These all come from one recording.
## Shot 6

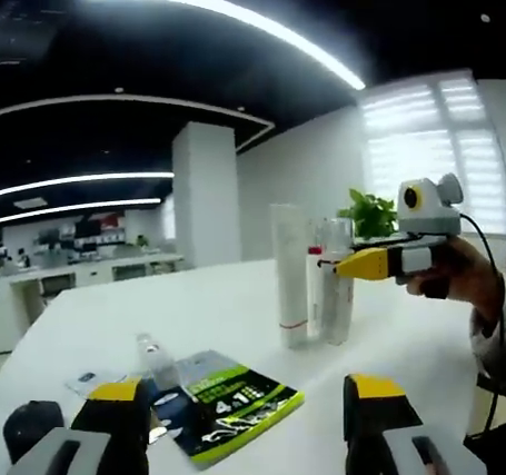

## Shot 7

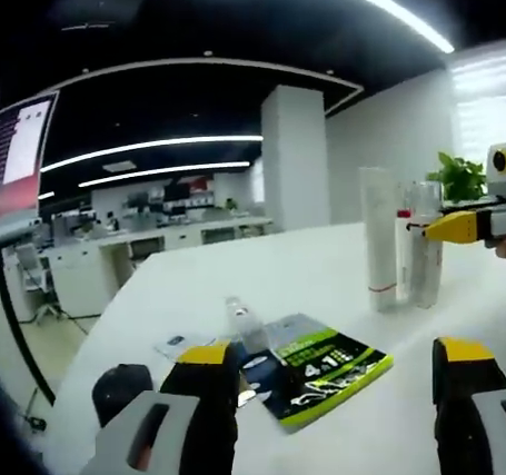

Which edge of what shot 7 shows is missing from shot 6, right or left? Left
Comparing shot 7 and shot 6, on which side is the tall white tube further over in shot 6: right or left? Left
